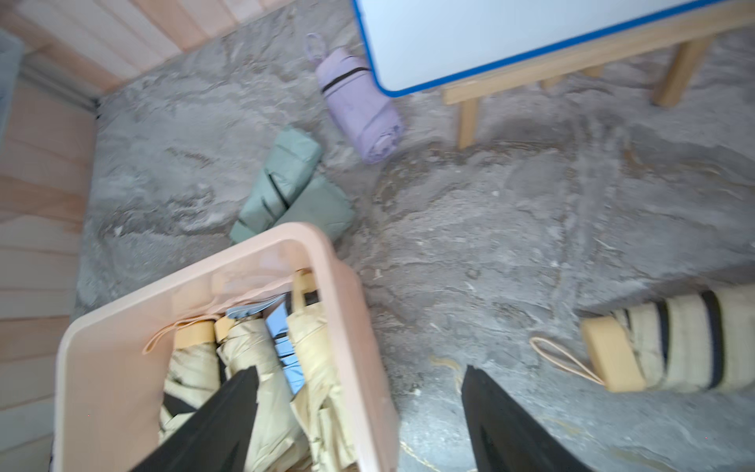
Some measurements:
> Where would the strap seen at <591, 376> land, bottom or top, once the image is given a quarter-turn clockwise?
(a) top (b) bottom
(b)
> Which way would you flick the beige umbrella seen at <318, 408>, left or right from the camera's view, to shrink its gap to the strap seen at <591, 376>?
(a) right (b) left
(a)
